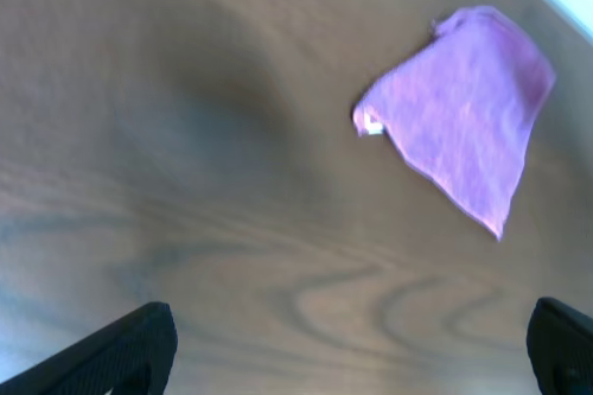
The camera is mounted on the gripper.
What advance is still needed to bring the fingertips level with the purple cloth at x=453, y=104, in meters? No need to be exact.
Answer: 0.39 m
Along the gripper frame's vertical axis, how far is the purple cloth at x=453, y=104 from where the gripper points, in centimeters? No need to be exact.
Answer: Down: 5 cm
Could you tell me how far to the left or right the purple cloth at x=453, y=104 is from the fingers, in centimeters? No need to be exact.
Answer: Right: 13 cm
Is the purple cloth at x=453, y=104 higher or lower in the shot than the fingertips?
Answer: Higher
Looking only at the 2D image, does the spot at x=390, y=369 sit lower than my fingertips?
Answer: Yes
